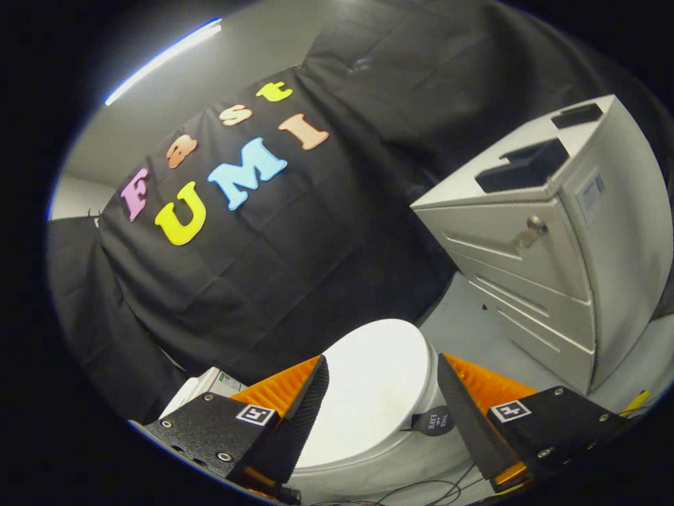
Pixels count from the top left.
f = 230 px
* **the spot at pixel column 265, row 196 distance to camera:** 101.7 cm
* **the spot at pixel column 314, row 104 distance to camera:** 108.2 cm
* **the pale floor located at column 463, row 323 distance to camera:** 82.3 cm
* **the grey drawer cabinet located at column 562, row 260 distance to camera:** 13.1 cm
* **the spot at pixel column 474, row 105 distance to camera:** 57.0 cm
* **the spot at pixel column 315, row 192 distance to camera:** 104.4 cm
